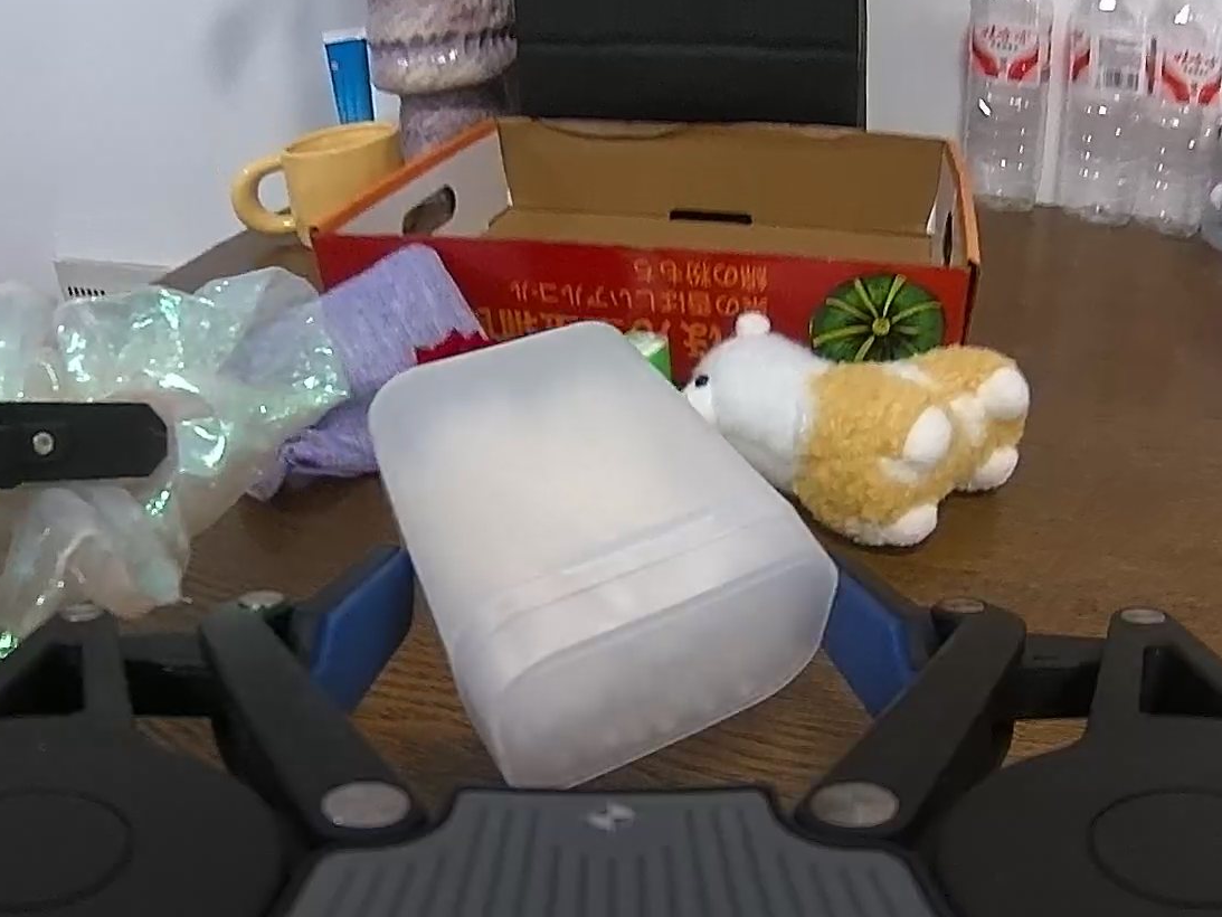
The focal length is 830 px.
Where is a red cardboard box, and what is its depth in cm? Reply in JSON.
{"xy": [523, 251], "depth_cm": 38.1}
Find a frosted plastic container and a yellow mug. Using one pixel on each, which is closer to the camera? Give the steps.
Frosted plastic container: at (623, 589), depth ≈ 11.3 cm
Yellow mug: at (331, 164), depth ≈ 57.3 cm
Depths: 11.3 < 57.3
Closer: frosted plastic container
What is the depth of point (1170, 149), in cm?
51.7
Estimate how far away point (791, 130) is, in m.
0.538
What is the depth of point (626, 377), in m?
0.154
